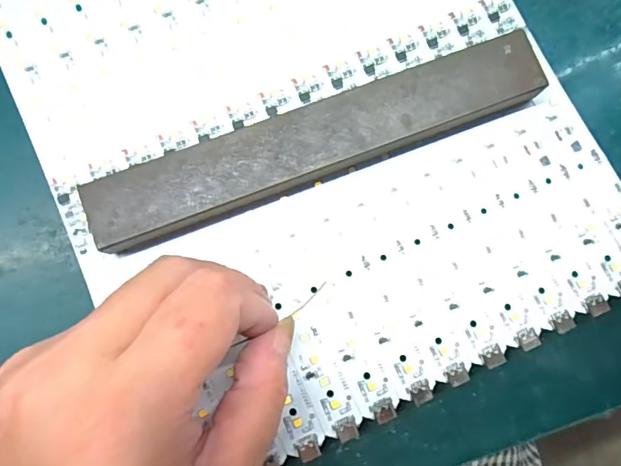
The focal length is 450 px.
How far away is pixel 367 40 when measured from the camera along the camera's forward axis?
0.223 m

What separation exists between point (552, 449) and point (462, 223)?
95.7 centimetres

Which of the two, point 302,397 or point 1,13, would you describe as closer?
point 302,397

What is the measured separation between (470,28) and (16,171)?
22.7 centimetres

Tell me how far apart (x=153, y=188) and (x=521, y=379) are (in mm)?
188

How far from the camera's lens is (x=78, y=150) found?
8.35 inches

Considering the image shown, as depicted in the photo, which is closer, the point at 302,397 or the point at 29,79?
the point at 302,397

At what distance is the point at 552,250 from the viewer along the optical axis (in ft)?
0.670

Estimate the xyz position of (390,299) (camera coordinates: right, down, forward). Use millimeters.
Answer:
(36, 30, 202)

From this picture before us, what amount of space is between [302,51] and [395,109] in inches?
2.25

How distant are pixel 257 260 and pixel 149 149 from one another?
0.240 feet

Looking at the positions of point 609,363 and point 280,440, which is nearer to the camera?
point 280,440

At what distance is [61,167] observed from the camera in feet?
0.692

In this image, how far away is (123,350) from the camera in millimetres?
120

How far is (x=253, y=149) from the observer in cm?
19.7

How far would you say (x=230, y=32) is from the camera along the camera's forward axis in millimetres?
221

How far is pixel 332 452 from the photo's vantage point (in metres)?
0.205

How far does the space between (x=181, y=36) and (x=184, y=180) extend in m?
0.077

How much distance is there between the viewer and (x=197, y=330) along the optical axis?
0.122 meters

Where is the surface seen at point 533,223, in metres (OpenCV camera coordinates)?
(0.102, -0.004, 0.207)

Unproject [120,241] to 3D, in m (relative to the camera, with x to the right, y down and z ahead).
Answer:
(-0.079, 0.004, 0.190)
